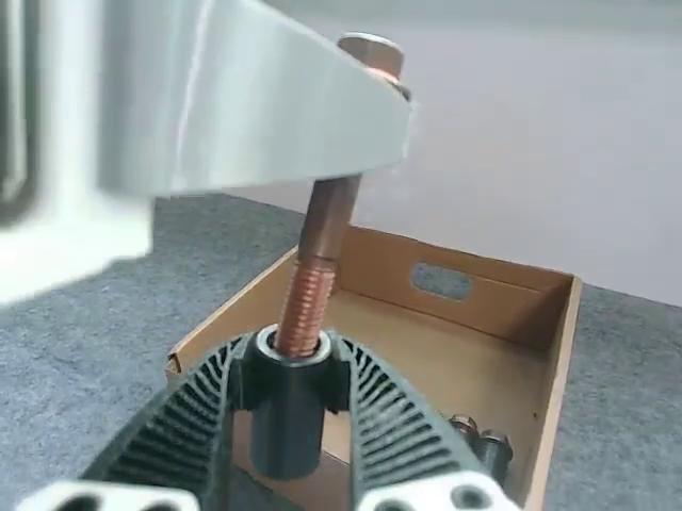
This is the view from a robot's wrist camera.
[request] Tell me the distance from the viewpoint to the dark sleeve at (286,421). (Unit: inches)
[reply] 4.4
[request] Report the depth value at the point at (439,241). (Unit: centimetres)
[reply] 48.2
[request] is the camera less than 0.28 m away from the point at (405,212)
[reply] No
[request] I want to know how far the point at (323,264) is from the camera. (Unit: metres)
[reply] 0.107
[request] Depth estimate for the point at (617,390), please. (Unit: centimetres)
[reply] 32.1
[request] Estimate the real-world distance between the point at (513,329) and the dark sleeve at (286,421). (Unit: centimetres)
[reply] 28.0
